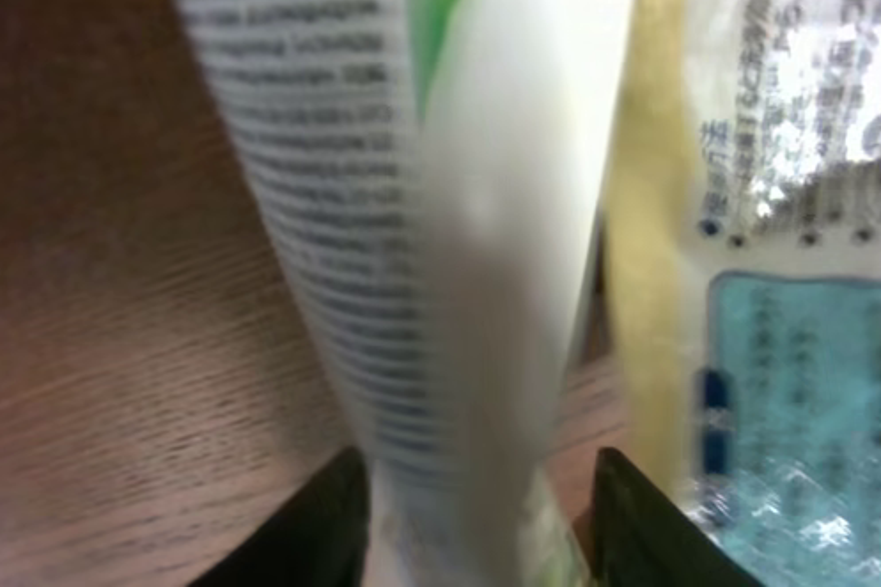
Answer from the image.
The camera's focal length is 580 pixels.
With respect to the gripper tips, the lateral displacement of the packet at pixel (830,211) is 0.06m to the right.
To aim directly at the packet at pixel (830,211), the end effector must shift, in its own camera frame, up.
